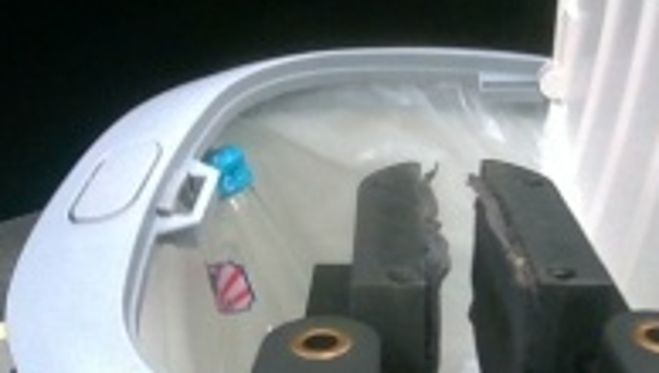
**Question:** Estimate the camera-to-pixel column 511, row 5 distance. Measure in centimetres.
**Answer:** 146.8

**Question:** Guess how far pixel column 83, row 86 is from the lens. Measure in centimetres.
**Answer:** 131.7

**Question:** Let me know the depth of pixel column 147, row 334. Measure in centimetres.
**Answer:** 20.5

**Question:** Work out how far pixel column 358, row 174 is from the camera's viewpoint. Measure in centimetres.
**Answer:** 31.6

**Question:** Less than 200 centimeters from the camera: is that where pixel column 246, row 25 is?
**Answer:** Yes.

